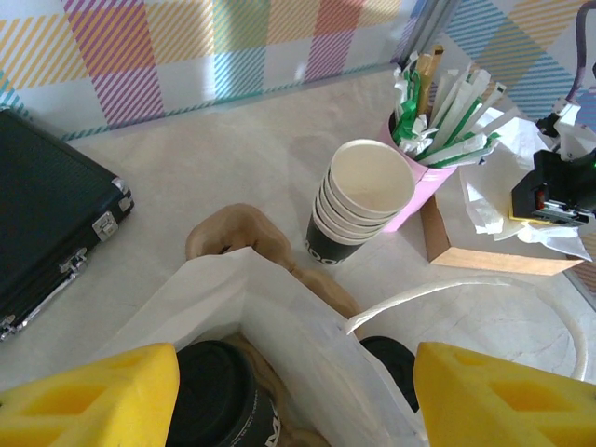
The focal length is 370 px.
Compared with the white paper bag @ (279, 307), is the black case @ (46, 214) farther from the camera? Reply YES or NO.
YES
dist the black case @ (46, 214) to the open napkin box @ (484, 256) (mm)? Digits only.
553
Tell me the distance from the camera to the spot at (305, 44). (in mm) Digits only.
617
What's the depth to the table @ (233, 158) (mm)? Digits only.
560
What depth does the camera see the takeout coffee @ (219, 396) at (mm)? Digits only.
266
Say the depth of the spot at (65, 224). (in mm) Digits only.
396
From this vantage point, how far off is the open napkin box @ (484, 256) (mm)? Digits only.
507
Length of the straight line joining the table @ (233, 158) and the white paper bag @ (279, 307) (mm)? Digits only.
354
